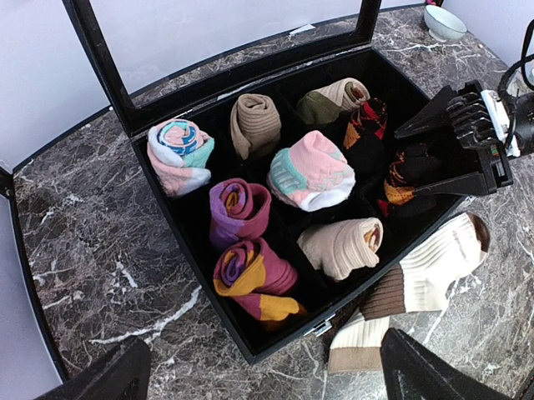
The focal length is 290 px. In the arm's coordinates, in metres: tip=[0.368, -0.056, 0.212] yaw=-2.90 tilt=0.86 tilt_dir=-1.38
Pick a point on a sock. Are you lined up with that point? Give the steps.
Sock: pixel (254, 118)
Going straight down, the gripper lands at: (257, 338)
Offset right in the picture ≈ -0.001 m
Offset up in the picture ≈ 0.204 m
Picture right, in the arm's axes = (cos(yaw), sin(yaw)) = (cos(-2.90), sin(-2.90)) = (-0.971, -0.239)
Picture up, in the arm's axes = (-sin(yaw), cos(yaw)) = (0.239, -0.971)
Move = offset right × picture right + offset up × picture up = -0.001 × (-0.971, -0.239) + 0.204 × (0.239, -0.971) = (0.050, -0.198) m
Goal = tip + move = (0.368, -0.056) + (0.050, -0.198) = (0.418, -0.254) m
Distance to move = √(0.050² + (-0.198)²) = 0.204 m
Lined up (within 0.02 m)? 0.204 ≥ 0.02, so no
